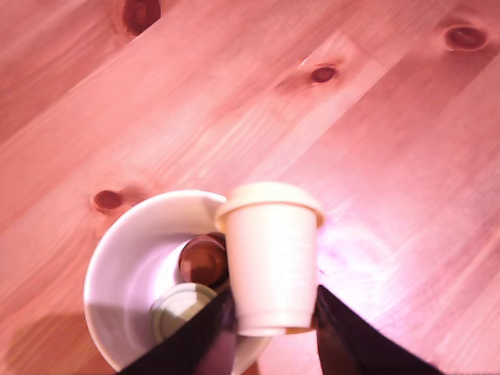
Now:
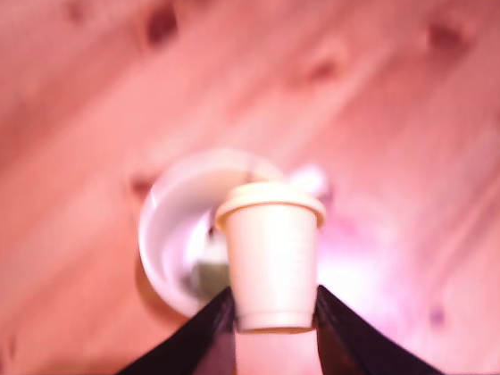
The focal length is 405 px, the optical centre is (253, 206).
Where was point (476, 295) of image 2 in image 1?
out of view
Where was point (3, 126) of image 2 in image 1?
out of view
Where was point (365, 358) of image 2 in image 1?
on the gripper
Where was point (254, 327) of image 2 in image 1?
moved
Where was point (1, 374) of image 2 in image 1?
out of view
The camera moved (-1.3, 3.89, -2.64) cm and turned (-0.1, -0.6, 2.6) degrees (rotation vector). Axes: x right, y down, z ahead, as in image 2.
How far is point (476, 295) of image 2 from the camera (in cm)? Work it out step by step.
In image 1: out of view, so can't triangulate
Estimated depth: about 26.7 cm
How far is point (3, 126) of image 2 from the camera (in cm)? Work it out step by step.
In image 1: out of view, so can't triangulate
Estimated depth: about 29.2 cm
